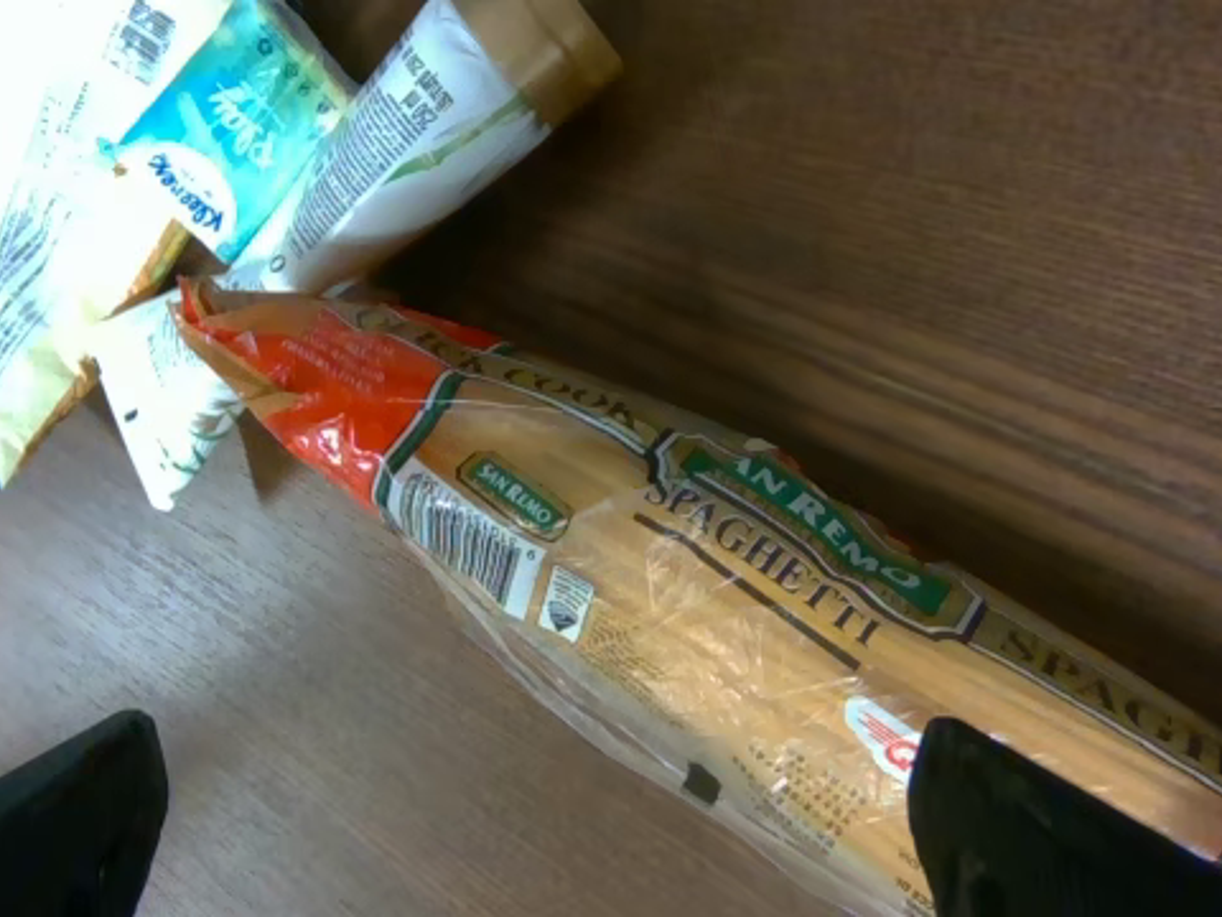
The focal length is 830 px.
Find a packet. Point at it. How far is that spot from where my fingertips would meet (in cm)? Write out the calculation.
Where the fingertips would meet: at (533, 759), depth ~ 9.5 cm
Packet: at (703, 607), depth ~ 16.9 cm
Ahead = object depth - fingertip depth = 16.9 - 9.5 = 7.4 cm
Right of the fingertips ~ 3.5 cm
Down from the fingertips ~ -0.4 cm
Total distance = sqrt(ahead**2 + right**2 + down**2) = sqrt(7.4**2 + 3.5**2 + (-0.4)**2) = 8.2 cm
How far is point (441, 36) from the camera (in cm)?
21.7
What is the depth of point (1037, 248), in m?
0.195
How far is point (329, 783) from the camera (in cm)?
27.4
